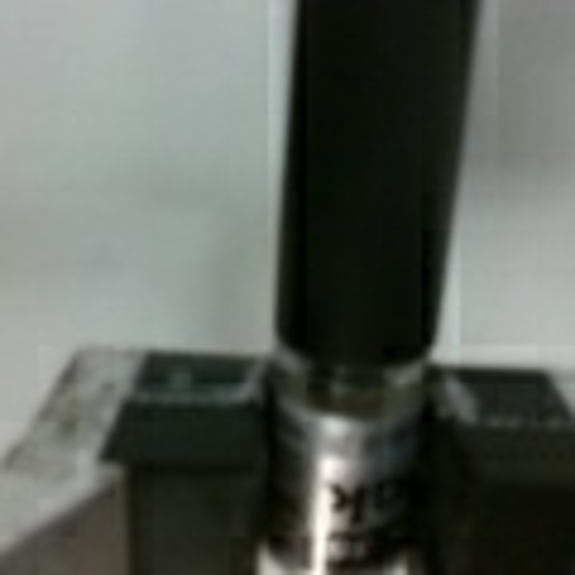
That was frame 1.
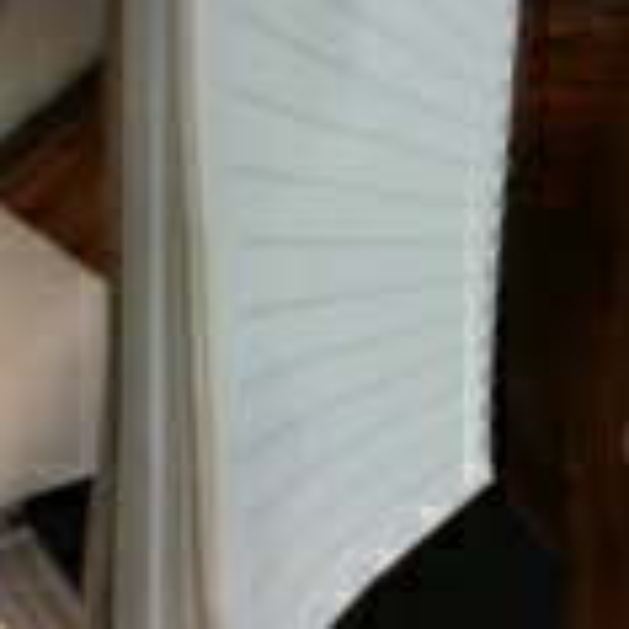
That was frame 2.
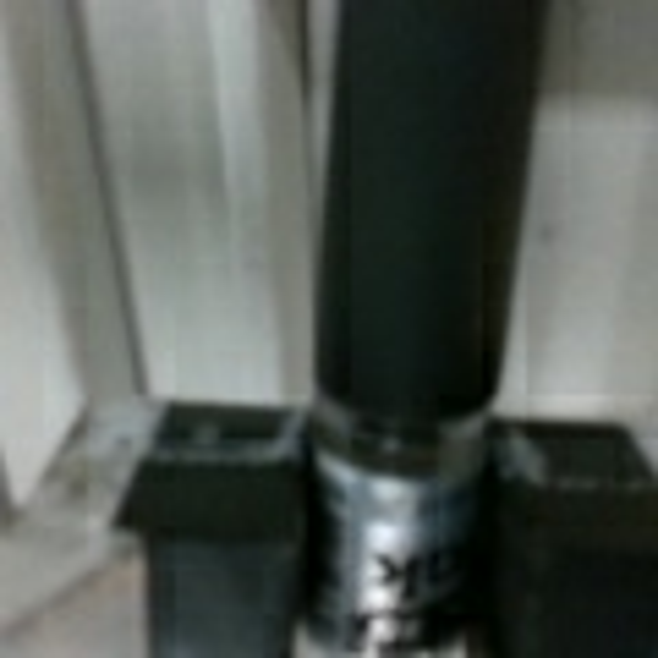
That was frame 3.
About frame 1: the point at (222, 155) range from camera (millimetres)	92
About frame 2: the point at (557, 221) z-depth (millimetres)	378
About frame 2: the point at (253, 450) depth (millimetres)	94
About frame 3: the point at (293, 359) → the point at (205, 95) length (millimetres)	39
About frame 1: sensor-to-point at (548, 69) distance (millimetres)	85
